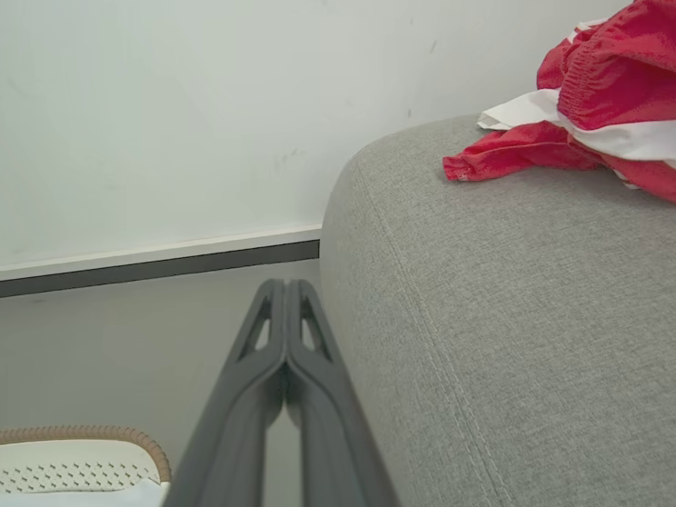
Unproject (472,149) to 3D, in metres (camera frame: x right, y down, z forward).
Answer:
(0.102, -0.080, 0.352)

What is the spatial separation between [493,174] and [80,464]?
0.47 meters

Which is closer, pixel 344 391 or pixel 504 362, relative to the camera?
pixel 344 391

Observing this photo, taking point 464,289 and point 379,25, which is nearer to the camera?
point 464,289

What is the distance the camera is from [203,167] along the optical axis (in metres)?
0.69

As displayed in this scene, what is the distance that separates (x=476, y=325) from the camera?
24.8cm

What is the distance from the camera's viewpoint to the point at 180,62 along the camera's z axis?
0.59m

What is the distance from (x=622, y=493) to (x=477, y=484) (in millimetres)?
55

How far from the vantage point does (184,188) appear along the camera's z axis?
27.89 inches

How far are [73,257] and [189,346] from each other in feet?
0.96

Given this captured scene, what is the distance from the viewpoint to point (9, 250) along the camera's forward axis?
28.49 inches

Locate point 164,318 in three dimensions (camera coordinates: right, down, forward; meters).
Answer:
(-0.300, 0.111, 0.728)

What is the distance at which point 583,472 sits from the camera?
7.22 inches

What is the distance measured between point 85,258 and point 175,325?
0.22m

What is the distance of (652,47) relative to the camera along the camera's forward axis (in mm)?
233

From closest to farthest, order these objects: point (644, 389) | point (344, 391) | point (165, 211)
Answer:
point (344, 391) < point (644, 389) < point (165, 211)

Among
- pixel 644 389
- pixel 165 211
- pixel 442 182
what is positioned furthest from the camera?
pixel 165 211

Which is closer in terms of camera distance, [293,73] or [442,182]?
[442,182]

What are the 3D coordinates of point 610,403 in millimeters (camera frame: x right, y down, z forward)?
(116, 65, 198)

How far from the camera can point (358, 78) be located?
64.9 centimetres

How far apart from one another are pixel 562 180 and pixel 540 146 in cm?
2.8

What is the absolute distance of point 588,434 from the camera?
0.632 feet

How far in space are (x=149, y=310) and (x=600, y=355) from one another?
0.70m
